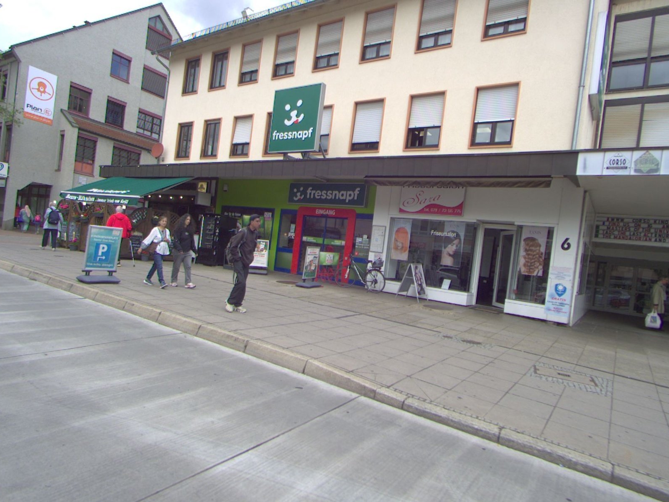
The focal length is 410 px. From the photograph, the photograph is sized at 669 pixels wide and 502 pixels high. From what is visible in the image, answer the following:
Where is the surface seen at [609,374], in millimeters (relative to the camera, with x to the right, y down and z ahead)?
(4143, 1785, 6055)

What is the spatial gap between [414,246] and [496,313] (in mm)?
3442

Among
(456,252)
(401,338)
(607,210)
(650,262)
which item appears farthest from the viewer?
(650,262)

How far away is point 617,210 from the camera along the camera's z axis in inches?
481

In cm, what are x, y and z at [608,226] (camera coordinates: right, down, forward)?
(855, -73, 1265)

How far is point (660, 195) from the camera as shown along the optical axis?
9623 millimetres

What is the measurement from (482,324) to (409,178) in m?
4.18

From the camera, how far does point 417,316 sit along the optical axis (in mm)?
9018

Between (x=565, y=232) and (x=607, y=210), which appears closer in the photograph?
(x=565, y=232)

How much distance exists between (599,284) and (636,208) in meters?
7.43

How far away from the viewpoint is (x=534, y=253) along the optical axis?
34.3 feet

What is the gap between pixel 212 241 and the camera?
52.8 feet

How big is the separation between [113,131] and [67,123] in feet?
10.2

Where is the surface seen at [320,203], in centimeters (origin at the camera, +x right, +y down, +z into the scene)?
(-48, -162, 1462)

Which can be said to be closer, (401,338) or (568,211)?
(401,338)

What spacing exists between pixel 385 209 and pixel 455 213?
2297 millimetres

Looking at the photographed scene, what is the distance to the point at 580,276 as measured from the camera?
10.0 meters

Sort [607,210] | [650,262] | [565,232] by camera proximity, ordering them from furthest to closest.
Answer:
[650,262], [607,210], [565,232]

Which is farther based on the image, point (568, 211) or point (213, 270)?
point (213, 270)

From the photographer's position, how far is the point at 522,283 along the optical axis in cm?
1198

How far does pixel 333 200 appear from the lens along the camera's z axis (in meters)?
14.3

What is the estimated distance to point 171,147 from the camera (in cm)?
2051

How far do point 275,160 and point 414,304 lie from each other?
6.28 m
